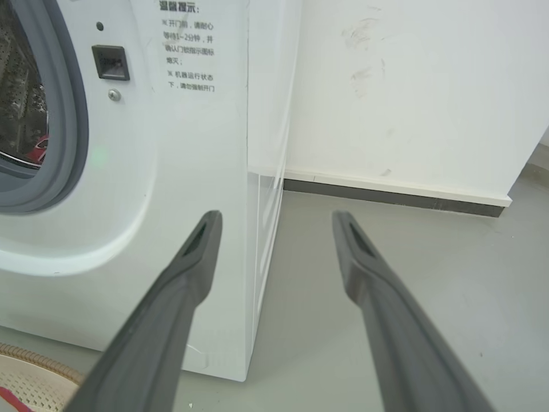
- At what distance from the camera does the white wall seen at 412,86 appear? Tell me briefly.
- Roughly 70.6 centimetres from the viewpoint.
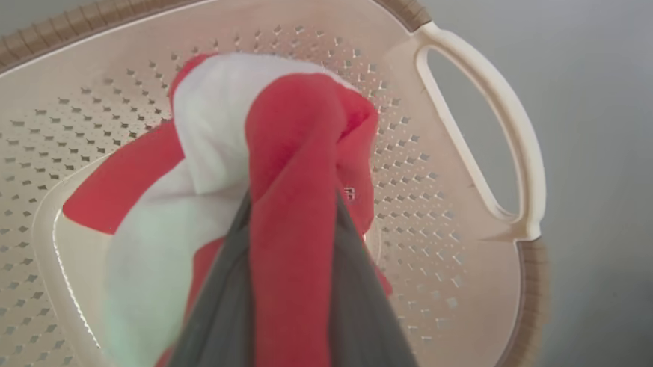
- At what distance from the camera does the spot at 13,130 appear? Tell me briefly.
- Roughly 18.8 centimetres from the viewpoint.
